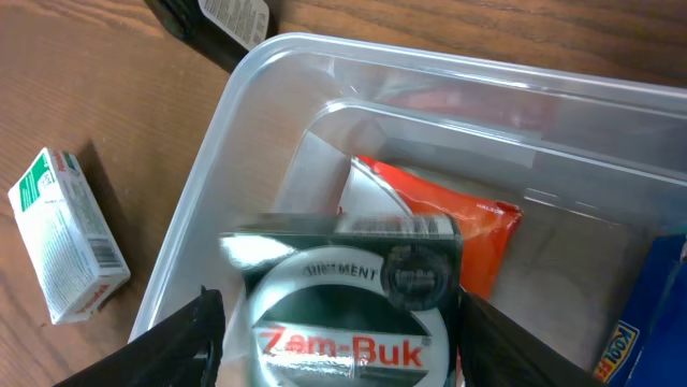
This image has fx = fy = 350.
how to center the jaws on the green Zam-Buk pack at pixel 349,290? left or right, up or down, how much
2 millimeters to the right, 14 millimeters up
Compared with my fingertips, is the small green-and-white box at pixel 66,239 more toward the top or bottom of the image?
top
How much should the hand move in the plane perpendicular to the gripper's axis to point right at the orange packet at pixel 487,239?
51 millimeters to the right, 6 millimeters up
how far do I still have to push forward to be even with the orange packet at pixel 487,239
32 millimeters
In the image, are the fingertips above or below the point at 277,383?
above
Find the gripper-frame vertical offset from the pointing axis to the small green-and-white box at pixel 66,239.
51 millimeters down
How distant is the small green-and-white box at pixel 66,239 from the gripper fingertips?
223 millimeters
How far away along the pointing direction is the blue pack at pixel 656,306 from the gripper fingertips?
14 millimeters
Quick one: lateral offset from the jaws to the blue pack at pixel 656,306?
100 millimeters to the right
